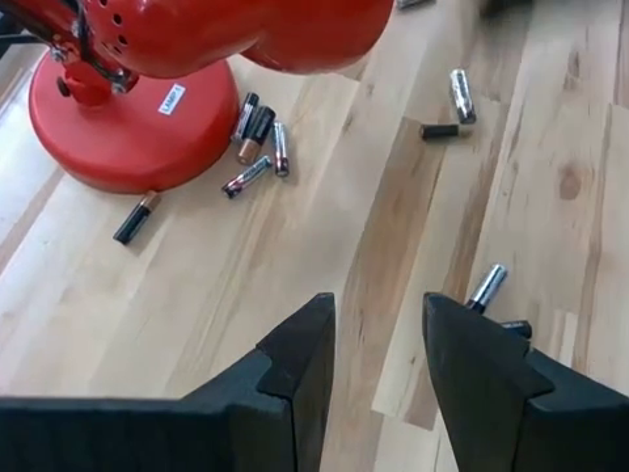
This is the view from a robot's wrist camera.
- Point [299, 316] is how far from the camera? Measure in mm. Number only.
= 89
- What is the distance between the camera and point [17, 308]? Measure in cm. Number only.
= 29.4
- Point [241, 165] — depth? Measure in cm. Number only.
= 33.4
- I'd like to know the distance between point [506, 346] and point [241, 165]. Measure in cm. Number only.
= 28.7
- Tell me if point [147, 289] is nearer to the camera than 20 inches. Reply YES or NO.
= YES
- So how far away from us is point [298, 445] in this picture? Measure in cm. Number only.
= 6.1
